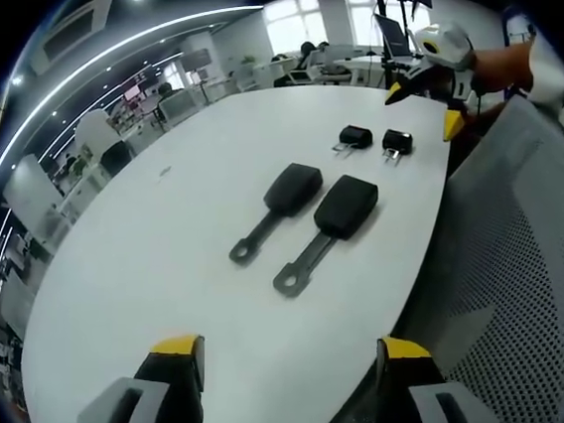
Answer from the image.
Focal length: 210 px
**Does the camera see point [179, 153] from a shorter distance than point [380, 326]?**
nope

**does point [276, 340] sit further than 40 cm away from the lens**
nope

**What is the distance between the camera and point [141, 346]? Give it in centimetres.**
17 cm

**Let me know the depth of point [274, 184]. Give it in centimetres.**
28 cm

